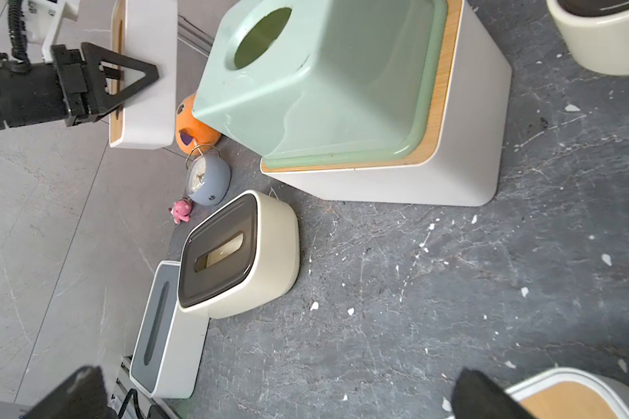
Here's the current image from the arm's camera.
How do I reposition the tool tip sideways and up or down so it's aimed at the pale green box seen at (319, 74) in metres? Digits only. Count left and down as positive.
(-0.018, -0.045)
how far in front of the tool tip is the pale green box, along the approach
Give it in metres. Digits only.
0.152
